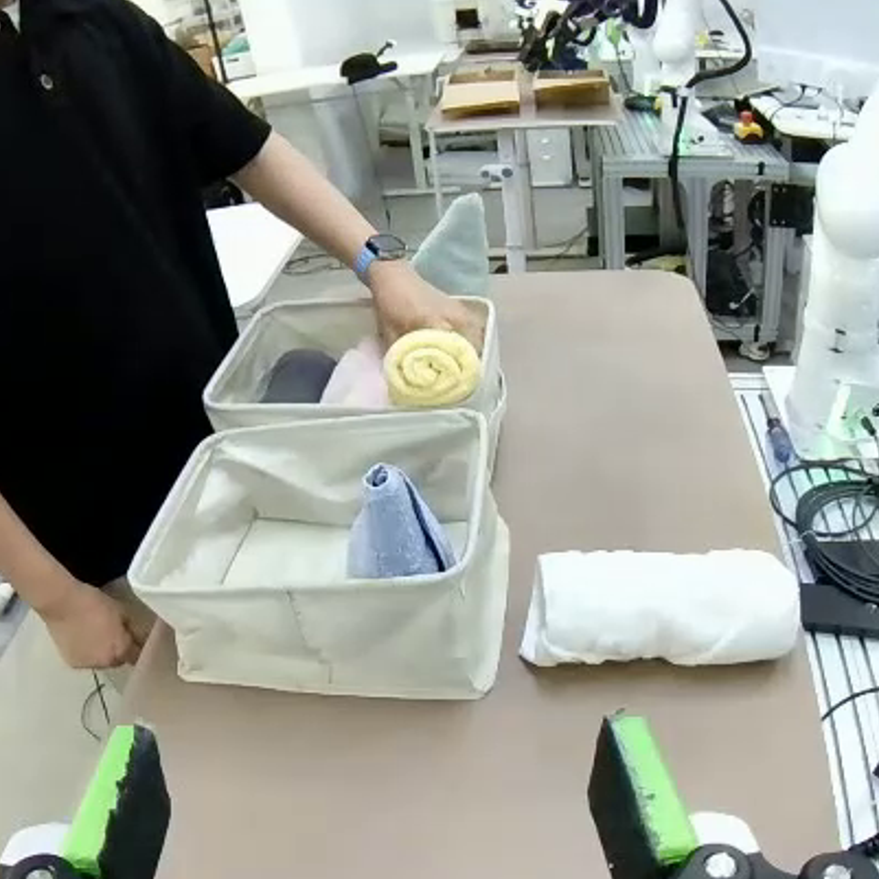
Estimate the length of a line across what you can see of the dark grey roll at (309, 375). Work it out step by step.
Real span ~ 7.6 cm
Edges: (268, 375), (332, 375)
Span in the image = 332 - 268 = 64 px
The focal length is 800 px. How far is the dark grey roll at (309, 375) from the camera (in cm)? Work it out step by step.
Distance from the camera = focal length * real span / span in the image = 800 * 7.6 / 64 = 95.0 cm
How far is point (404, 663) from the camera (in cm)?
60.1
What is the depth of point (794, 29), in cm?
225.2
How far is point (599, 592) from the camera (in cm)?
58.5
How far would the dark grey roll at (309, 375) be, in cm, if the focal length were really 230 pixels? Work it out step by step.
Distance from the camera = focal length * real span / span in the image = 230 * 7.6 / 64 = 27.3 cm
